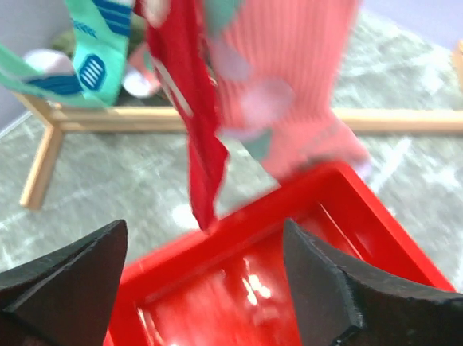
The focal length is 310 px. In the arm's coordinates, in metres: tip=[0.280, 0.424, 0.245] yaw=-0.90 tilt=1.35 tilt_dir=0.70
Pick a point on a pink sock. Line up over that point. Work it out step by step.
Pink sock: pixel (276, 51)
Where the gripper would land: (237, 296)
Offset right in the picture ≈ 0.043 m
Offset up in the picture ≈ 0.112 m
Picture right, in the arm's axes = (cos(yaw), sin(yaw)) = (cos(-0.90), sin(-0.90)) = (0.622, -0.783)
Picture up, in the arm's axes = (-sin(yaw), cos(yaw)) = (0.783, 0.622)
Move = offset right * picture right + offset up * picture up = 0.043 * (0.622, -0.783) + 0.112 * (0.783, 0.622) = (0.114, 0.036) m
New position = tip + move = (0.280, 0.424) + (0.114, 0.036) = (0.394, 0.460) m
Length of the move = sqrt(0.114^2 + 0.036^2) = 0.120 m
Lined up before moving (within 0.02 m)? 0.120 >= 0.02, so no
